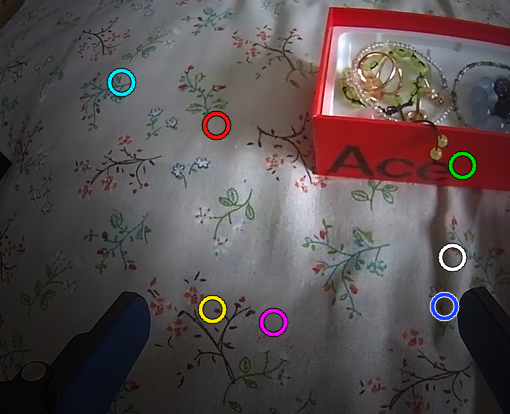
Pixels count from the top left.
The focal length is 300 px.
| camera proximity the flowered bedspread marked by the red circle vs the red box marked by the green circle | red box |
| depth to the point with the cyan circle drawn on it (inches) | 10 |
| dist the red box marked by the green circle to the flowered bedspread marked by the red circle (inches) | 6 |
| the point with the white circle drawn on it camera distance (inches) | 7 |
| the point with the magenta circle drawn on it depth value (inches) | 7 |
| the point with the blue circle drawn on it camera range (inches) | 7 |
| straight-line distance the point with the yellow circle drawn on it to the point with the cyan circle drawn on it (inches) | 7 |
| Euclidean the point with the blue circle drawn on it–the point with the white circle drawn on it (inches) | 1 |
